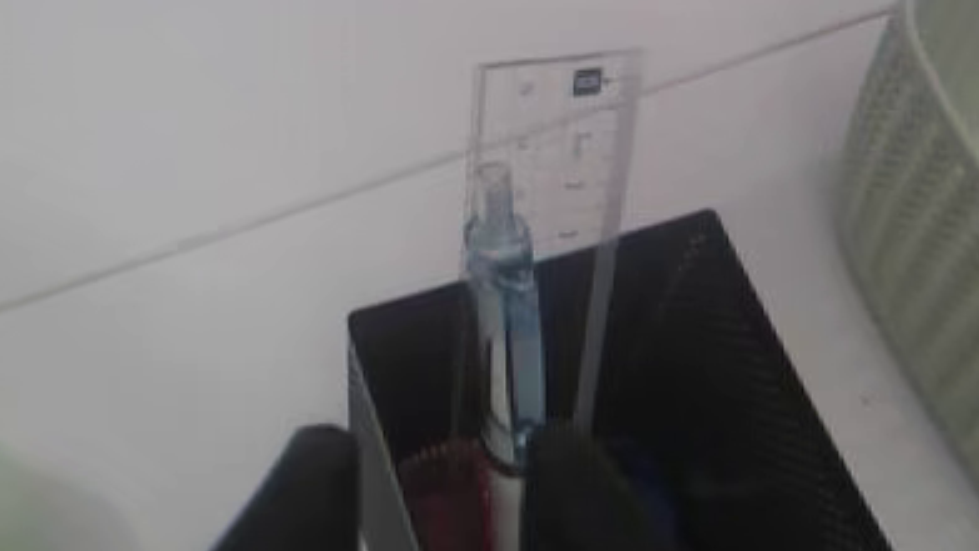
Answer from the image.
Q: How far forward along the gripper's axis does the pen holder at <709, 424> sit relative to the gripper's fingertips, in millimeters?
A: 115 mm
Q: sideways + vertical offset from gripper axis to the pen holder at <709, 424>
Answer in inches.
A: Right: 2.2 in / down: 2.4 in
